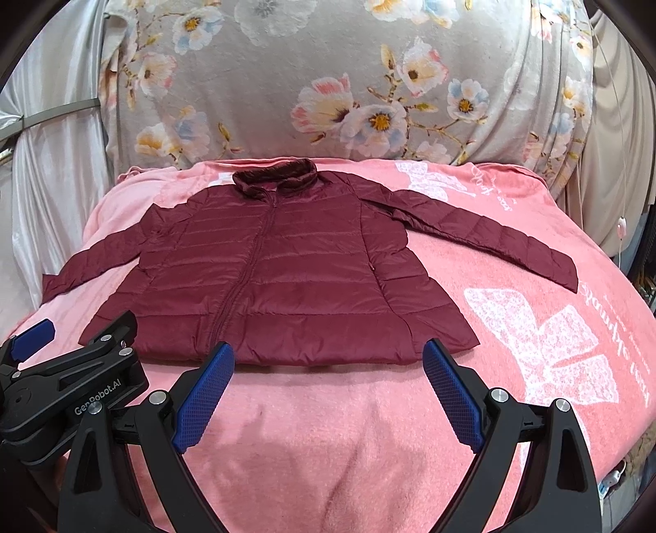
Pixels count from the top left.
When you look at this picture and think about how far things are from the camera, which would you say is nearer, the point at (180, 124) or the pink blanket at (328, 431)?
pink blanket at (328, 431)
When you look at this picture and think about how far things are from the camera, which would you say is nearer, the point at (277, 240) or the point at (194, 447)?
point at (194, 447)
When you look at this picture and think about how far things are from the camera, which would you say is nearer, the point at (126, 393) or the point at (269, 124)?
point at (126, 393)
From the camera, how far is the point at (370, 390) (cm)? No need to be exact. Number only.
22
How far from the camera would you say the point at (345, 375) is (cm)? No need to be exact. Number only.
23
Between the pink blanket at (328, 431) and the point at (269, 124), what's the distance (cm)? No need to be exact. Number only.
74
